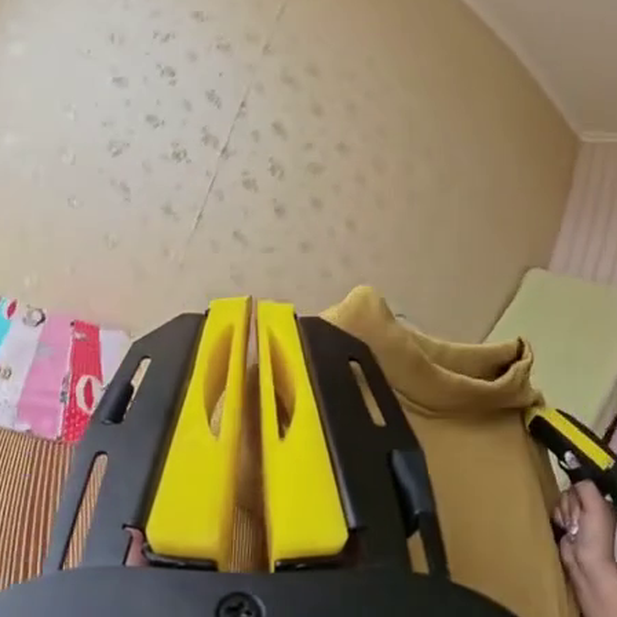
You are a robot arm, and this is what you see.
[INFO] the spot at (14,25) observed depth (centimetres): 97
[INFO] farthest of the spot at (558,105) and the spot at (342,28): spot at (558,105)
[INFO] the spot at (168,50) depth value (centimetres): 128
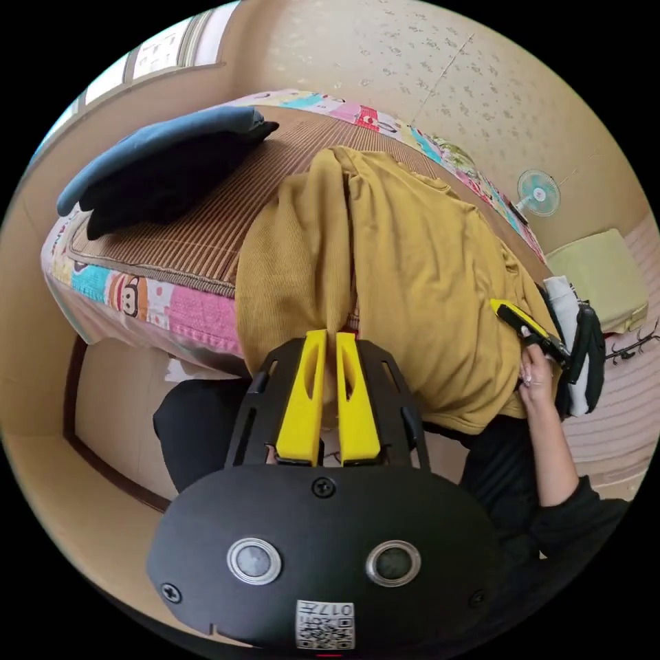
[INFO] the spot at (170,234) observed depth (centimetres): 16
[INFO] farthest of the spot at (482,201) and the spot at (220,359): spot at (482,201)
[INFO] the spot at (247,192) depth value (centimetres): 21
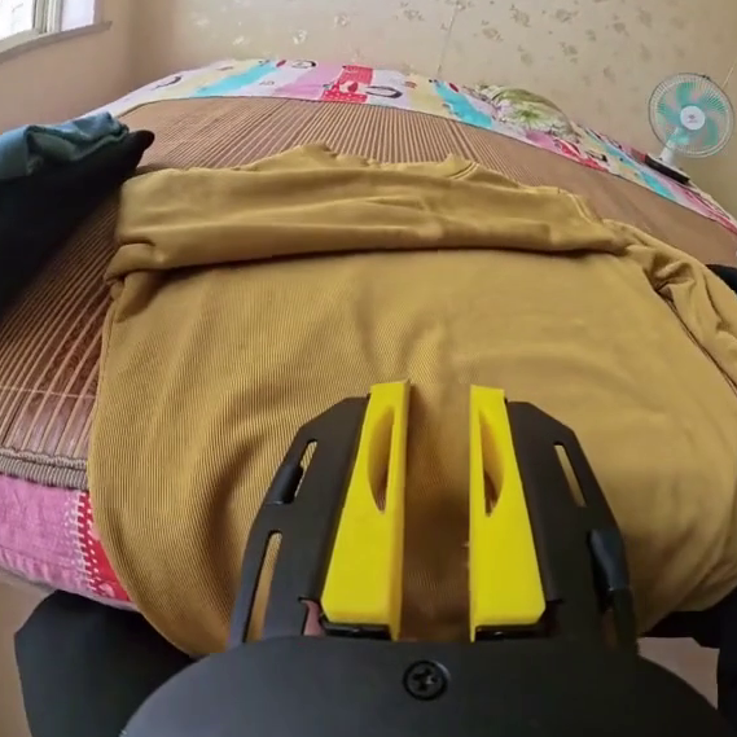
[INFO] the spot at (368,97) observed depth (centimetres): 74
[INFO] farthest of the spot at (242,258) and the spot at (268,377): spot at (242,258)
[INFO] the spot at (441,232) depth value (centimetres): 27
